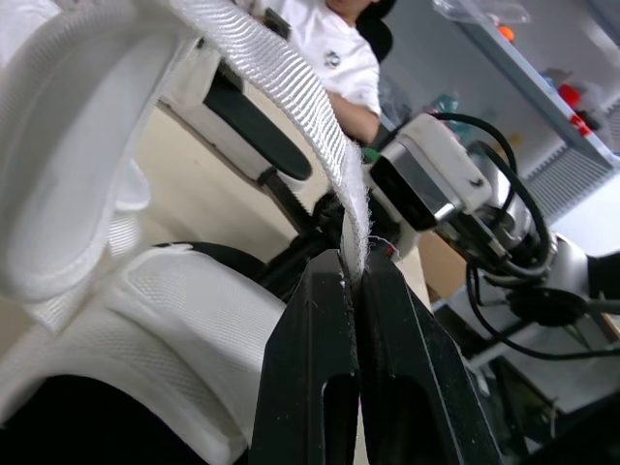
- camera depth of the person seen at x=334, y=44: 109.9 cm
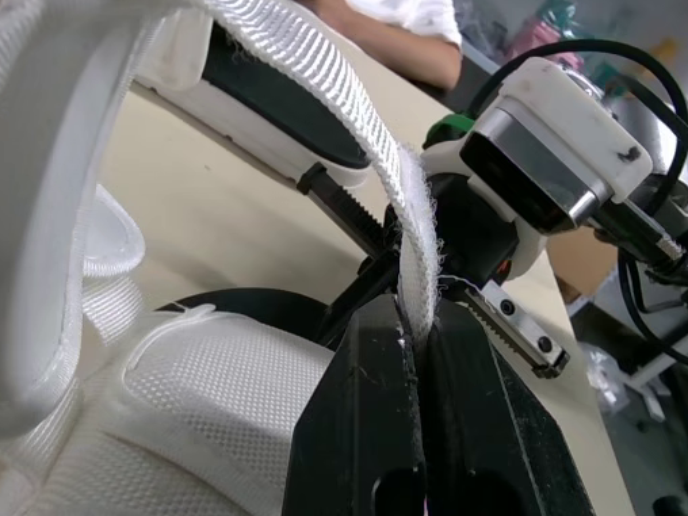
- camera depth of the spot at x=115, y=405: 10.4 cm
